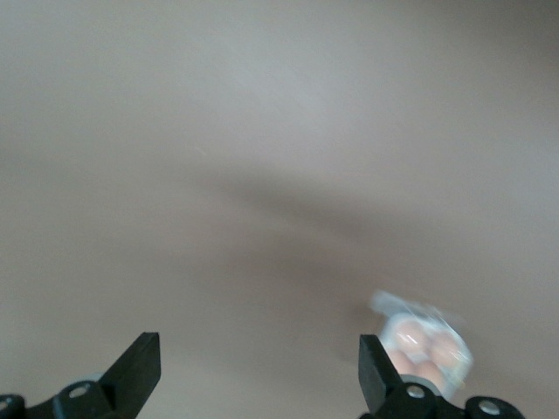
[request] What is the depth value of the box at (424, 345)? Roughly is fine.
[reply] 438mm
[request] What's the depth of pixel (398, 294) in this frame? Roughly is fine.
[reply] 471mm
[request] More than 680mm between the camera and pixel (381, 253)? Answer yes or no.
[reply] no
